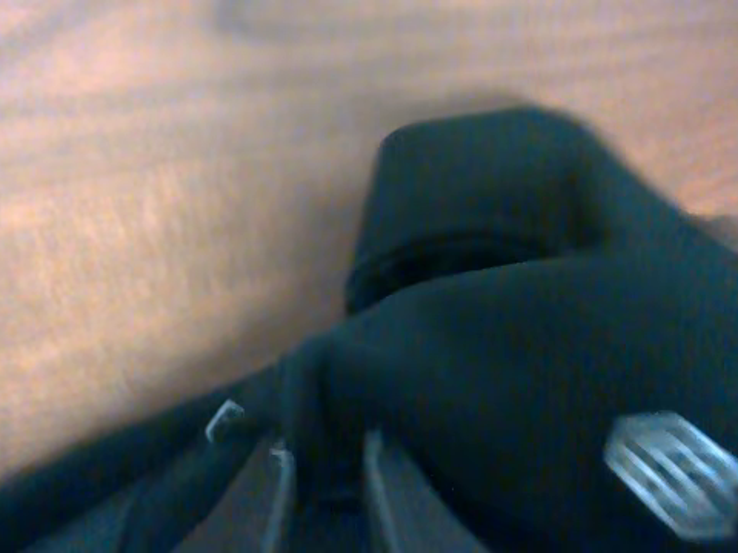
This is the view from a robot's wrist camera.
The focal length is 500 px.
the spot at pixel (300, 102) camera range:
217mm.
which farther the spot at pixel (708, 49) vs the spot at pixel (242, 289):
The spot at pixel (708, 49).
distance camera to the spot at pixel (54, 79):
210mm.
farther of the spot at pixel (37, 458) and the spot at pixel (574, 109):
The spot at pixel (574, 109).
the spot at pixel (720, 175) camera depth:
225mm.
